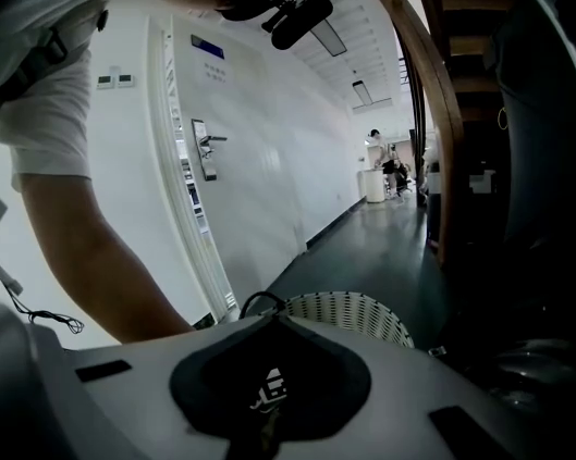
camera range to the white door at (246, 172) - 1.028 metres
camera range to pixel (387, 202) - 3.175 metres
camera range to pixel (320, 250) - 1.674 metres
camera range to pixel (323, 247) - 1.738 metres
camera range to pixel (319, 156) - 1.996 metres
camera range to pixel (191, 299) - 0.773 metres
